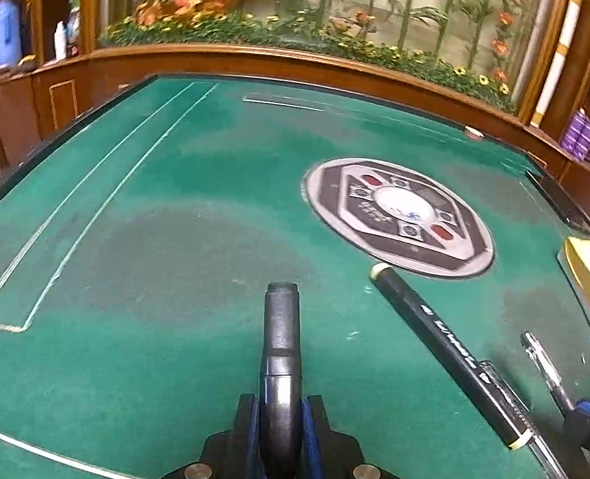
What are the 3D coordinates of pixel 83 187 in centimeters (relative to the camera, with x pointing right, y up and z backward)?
(-19.3, 5.8, -28.2)

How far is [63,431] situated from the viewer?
0.120 metres

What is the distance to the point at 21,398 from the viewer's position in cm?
12.6

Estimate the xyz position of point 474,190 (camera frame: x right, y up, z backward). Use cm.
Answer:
(23.2, 7.4, -41.4)

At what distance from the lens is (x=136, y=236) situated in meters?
0.236

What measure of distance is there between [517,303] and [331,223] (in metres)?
0.172

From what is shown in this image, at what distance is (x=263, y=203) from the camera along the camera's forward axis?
29.0 cm

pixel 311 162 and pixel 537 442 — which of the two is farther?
pixel 311 162

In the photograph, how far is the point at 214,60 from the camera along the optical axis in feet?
3.796

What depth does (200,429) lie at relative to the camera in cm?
13.8

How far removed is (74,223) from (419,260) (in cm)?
27.5

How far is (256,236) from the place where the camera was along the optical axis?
0.254m

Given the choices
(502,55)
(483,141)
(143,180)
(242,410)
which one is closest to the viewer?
(242,410)

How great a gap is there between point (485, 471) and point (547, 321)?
169 millimetres

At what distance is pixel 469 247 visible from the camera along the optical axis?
0.298 meters

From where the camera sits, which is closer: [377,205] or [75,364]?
[75,364]

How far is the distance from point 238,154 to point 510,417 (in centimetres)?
33.1

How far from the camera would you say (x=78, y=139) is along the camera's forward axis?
0.368m

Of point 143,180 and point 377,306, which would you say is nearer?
point 377,306

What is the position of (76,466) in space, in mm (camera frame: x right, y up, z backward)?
(-98, -96, -109)

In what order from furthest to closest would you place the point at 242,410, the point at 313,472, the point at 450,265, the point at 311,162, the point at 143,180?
the point at 311,162 > the point at 143,180 > the point at 450,265 > the point at 242,410 > the point at 313,472

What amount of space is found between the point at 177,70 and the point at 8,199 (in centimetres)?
110.2

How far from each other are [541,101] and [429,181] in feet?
4.844
